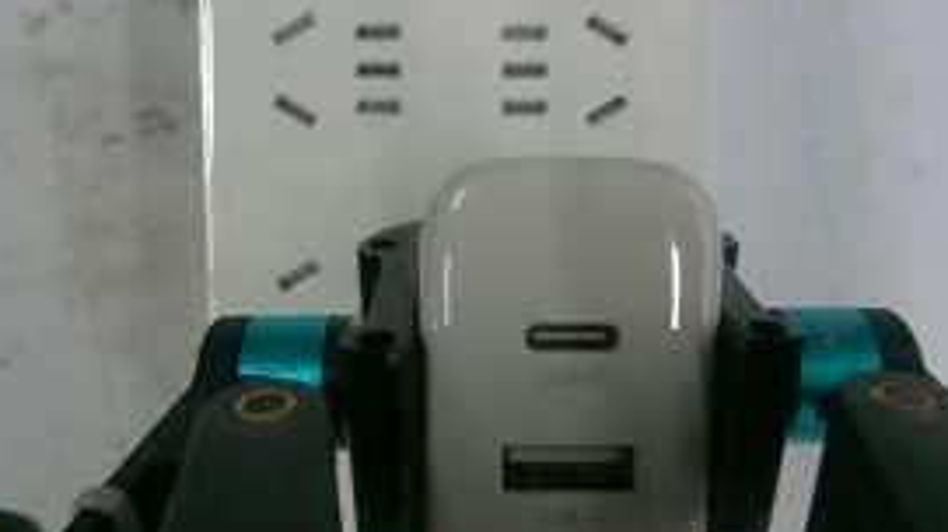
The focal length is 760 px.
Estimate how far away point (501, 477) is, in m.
0.094
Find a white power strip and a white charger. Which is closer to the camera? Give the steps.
White power strip: at (449, 36), depth ≈ 12.9 cm
White charger: at (568, 299), depth ≈ 9.1 cm
Comparison: 9.1 < 12.9
Closer: white charger
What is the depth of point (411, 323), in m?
0.092
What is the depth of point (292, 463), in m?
0.069
